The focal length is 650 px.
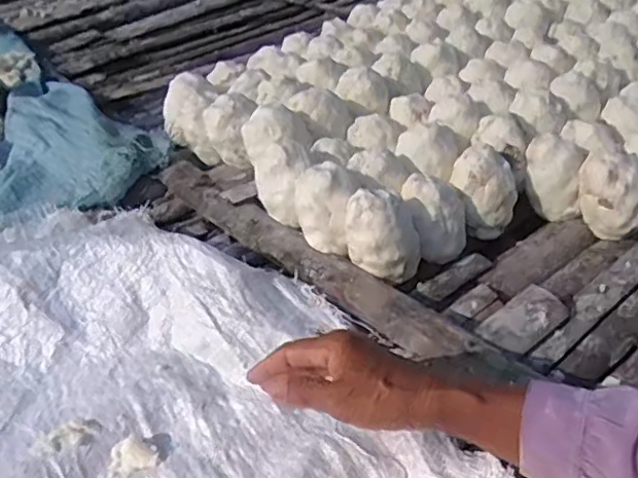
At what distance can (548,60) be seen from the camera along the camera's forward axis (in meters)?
0.907

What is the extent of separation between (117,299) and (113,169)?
258mm

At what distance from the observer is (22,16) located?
1423 millimetres

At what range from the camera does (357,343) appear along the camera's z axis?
0.478m

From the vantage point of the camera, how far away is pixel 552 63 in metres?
0.909

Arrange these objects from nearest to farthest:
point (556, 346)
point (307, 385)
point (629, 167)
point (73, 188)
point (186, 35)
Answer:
point (307, 385)
point (556, 346)
point (629, 167)
point (73, 188)
point (186, 35)

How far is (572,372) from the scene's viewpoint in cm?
61.8

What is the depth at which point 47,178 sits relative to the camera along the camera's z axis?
93.4cm

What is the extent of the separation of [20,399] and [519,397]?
510 millimetres

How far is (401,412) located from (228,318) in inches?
10.76

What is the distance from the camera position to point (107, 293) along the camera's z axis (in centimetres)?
72.8

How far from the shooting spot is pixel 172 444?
0.623 meters

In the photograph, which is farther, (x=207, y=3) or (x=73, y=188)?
(x=207, y=3)

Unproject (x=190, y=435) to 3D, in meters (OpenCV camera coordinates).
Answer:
(-0.119, 0.184, 0.627)

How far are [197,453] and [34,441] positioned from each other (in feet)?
0.500

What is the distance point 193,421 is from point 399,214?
0.299m

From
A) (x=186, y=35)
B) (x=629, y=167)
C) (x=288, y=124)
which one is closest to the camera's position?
(x=629, y=167)

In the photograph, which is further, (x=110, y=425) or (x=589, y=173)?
(x=589, y=173)

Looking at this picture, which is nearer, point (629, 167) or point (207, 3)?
point (629, 167)

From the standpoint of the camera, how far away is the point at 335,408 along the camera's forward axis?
45.9cm

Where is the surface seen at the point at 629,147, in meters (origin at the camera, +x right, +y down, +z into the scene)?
(0.374, -0.110, 0.751)

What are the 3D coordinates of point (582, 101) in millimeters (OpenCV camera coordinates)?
(352, -184, 836)

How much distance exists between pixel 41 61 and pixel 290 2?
0.522 metres
